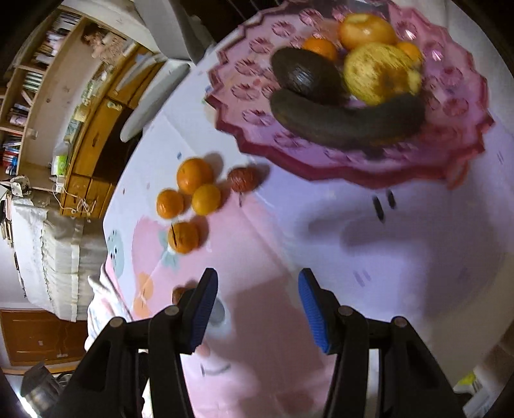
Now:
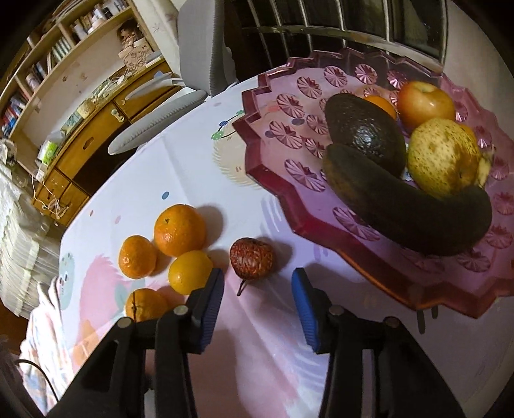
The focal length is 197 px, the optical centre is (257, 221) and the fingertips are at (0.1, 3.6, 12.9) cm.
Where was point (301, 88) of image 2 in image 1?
[254, 48]
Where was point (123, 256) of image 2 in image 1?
[159, 205]
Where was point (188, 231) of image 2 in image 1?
[199, 173]
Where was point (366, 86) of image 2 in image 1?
[313, 28]
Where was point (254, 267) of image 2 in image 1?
[242, 183]
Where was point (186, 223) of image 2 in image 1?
[197, 168]
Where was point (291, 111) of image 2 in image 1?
[248, 70]
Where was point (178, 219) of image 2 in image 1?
[190, 167]
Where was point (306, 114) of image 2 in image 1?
[261, 69]
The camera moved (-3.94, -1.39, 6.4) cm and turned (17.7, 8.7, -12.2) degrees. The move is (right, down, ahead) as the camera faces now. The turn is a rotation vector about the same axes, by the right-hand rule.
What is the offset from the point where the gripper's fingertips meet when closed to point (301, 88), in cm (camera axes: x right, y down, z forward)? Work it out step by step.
In image 1: (254, 48)
Lens distortion: significant, but it mostly cancels in the depth
With the camera's turn undone = (254, 48) rotated by (-17.7, -8.7, 12.2) degrees = (252, 134)
Shift in x = 252 - 301 = -49 px
Pixels from centre = 252 - 257 = -5 px
Depth = (focal length * move right - pixels from centre * move ahead) / shift = (197 * (-3.94) - (-5) * 6.4) / (-49) = (-776.18 - (-32)) / (-49) = -744.18 / (-49) = 15.2 cm
Right of the camera ≈ 4.2 cm
Down from the camera ≈ -12.6 cm
From the fingertips = (right, down, depth) - fingertips = (4.2, -12.6, 15.2) - (0.1, 3.6, 12.9) = (4.1, -16.2, 2.3) cm
Between the fingers? no
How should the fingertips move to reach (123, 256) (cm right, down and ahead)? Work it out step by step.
In image 1: (159, 205)
Lens distortion: too large to triangulate
Depth by eye ≈ 14.3 cm
Right of the camera ≈ -12.0 cm
Down from the camera ≈ 3.1 cm
From the fingertips = (right, down, depth) - fingertips = (-12.0, 3.1, 14.3) - (0.1, 3.6, 12.9) = (-12.1, -0.5, 1.4) cm
Between the fingers? no
